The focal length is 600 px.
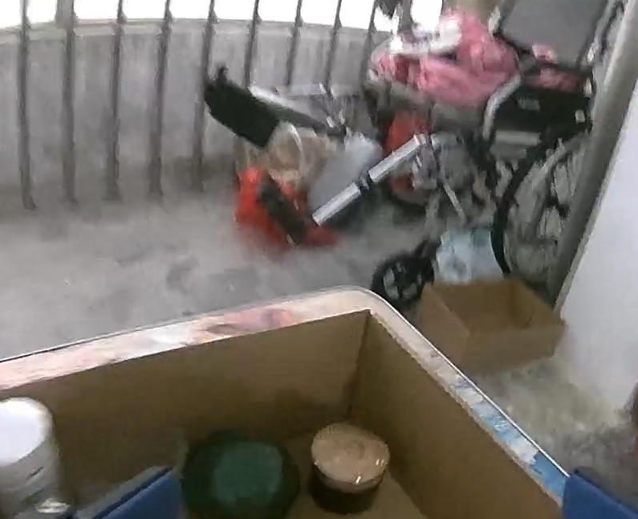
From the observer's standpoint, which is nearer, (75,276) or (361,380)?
(361,380)

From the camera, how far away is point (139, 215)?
6.076 feet

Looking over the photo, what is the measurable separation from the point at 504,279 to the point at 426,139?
47.6 centimetres

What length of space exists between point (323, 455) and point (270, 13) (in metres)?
1.812

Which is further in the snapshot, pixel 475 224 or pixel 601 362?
pixel 475 224

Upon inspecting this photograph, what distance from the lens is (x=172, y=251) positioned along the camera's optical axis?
1.676 m

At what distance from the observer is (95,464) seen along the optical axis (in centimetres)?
36.7

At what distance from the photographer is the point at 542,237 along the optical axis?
171.7cm

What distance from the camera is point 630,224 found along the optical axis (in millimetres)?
1215

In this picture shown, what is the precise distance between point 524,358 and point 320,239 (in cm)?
73.3

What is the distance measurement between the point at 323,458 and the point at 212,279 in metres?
1.212

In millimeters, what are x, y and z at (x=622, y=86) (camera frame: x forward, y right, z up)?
(1251, 711, 434)

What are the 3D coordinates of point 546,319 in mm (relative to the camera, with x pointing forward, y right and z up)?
(1452, 585, -147)

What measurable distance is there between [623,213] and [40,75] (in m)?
1.700

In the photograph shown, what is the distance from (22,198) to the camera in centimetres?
180.6

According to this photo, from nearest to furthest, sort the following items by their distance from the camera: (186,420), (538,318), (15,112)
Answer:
(186,420) < (538,318) < (15,112)

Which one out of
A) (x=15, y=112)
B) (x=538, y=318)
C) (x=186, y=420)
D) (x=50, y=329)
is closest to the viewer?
(x=186, y=420)

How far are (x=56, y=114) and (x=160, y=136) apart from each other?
0.374 meters

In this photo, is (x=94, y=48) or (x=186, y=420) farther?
(x=94, y=48)

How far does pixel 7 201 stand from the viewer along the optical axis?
179.2cm

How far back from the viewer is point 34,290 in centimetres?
142.0

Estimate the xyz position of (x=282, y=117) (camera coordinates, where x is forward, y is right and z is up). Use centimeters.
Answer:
(142.3, -9.3, 34.6)

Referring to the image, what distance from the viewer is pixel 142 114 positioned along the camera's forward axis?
1899 millimetres
